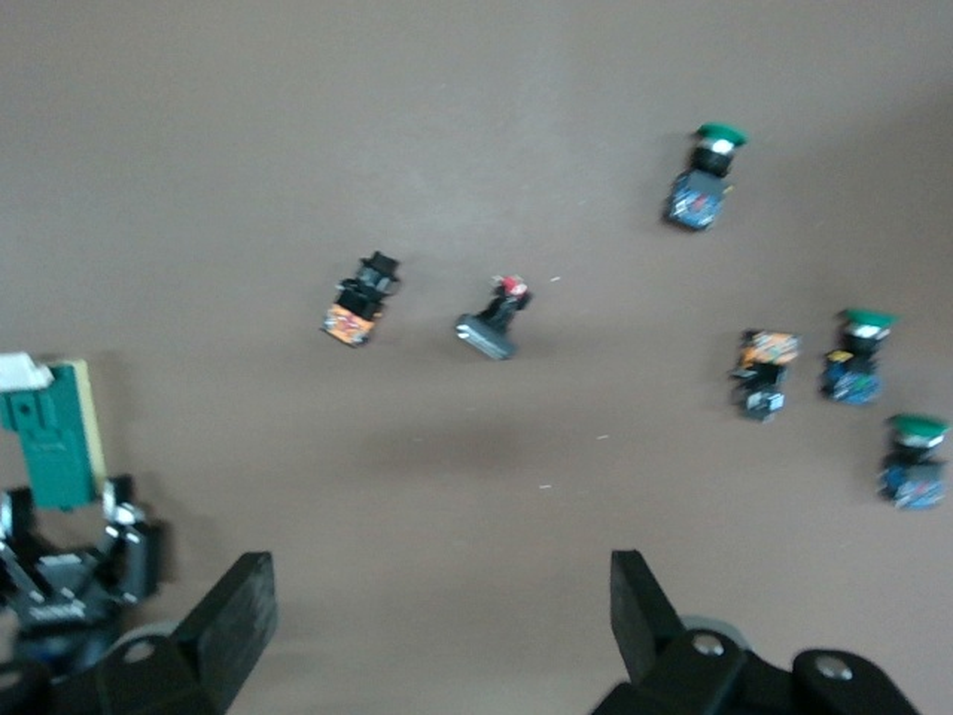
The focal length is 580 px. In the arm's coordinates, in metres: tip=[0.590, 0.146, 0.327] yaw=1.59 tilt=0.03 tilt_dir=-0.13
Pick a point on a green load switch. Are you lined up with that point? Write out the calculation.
Green load switch: pixel (51, 417)
Going straight down, the gripper lands at: (465, 372)
Offset right in the image ~ -0.323 m
Offset up in the image ~ -0.021 m
Image right, in the arm's axes = (cos(yaw), sin(yaw)) = (cos(1.59), sin(1.59)) = (-0.019, 1.000)
Image up, in the arm's axes = (-sin(yaw), cos(yaw)) = (-1.000, -0.019)
Move = offset right * image right + offset up * image up = -0.323 * (-0.019, 1.000) + (-0.021) * (-1.000, -0.019) = (0.027, -0.323) m
New position = tip + move = (0.590, 0.146) + (0.027, -0.323) = (0.617, -0.177) m
Length of the move = sqrt(0.027**2 + (-0.323)**2) = 0.324 m
Lined up (within 0.02 m)? 0.324 >= 0.02, so no
